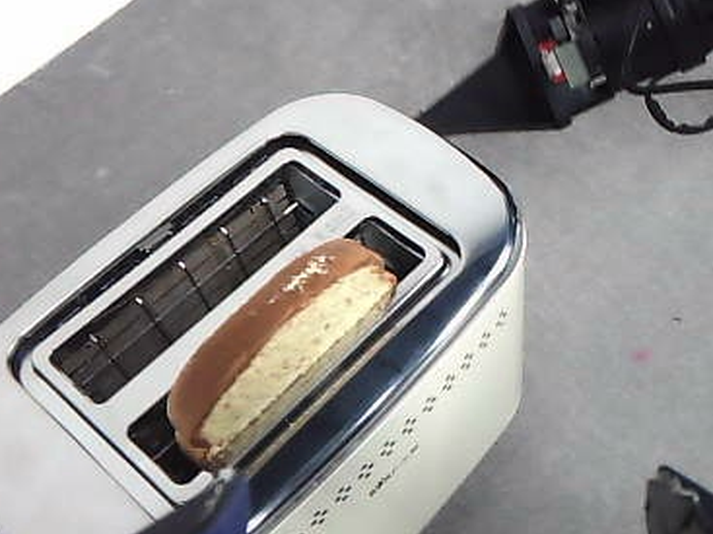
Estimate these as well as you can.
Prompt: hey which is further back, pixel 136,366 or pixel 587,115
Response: Pixel 587,115 is further.

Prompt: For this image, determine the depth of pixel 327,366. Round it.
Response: Approximately 36 centimetres.

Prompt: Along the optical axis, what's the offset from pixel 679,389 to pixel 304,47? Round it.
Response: About 21 centimetres.

